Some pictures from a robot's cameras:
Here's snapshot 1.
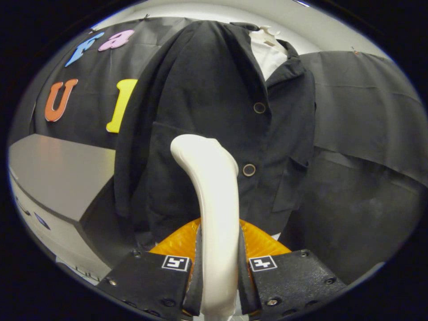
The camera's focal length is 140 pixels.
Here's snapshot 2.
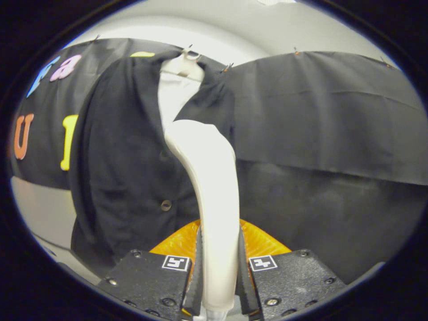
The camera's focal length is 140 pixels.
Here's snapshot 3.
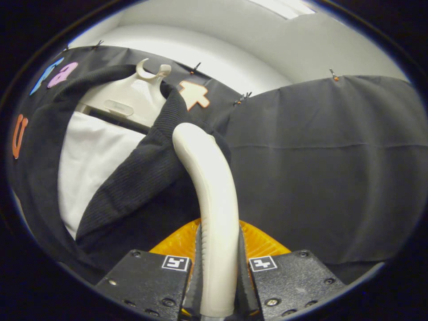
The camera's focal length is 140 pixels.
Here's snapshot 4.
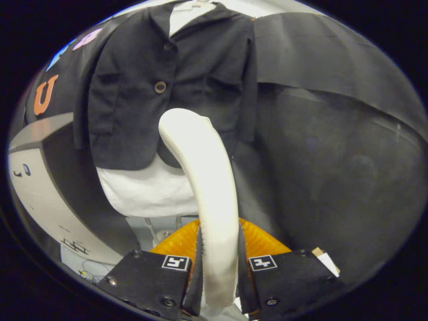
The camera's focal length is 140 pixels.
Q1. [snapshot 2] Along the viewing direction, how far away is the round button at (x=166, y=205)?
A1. 277 mm

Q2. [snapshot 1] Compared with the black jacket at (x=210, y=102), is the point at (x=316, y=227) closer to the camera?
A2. no

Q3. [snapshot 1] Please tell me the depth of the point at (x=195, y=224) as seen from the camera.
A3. 121 mm

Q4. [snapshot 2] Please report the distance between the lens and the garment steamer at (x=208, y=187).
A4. 115 mm

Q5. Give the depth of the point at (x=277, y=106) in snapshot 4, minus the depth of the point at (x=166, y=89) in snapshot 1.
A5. 268 mm

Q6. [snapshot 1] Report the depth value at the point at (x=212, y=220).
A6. 105 mm

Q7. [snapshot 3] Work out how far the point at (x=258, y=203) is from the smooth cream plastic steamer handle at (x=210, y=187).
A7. 346 mm

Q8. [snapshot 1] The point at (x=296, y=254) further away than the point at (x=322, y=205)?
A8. no

